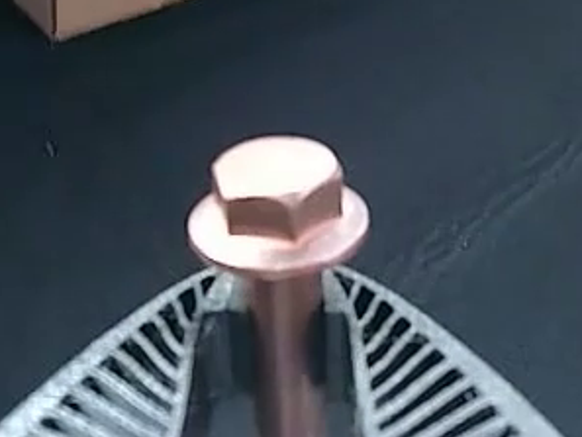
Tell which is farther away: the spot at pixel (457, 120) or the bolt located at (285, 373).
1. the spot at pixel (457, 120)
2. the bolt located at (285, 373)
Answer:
1. the spot at pixel (457, 120)
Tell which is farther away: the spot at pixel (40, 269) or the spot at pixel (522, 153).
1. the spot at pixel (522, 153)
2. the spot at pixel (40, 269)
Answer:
1. the spot at pixel (522, 153)
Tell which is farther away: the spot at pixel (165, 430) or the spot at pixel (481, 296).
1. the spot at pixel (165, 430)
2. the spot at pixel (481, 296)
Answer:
2. the spot at pixel (481, 296)
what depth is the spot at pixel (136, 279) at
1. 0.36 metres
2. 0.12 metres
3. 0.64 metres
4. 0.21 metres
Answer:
1. 0.36 metres
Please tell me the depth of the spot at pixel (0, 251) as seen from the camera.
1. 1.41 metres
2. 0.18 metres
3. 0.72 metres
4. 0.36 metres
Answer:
4. 0.36 metres
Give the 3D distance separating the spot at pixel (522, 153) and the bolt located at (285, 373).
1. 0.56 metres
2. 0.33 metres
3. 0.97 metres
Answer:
2. 0.33 metres
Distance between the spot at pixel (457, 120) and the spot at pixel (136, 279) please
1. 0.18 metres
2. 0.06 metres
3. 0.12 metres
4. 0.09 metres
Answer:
1. 0.18 metres
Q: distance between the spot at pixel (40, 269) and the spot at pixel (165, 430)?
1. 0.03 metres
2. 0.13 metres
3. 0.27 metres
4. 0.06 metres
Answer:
3. 0.27 metres
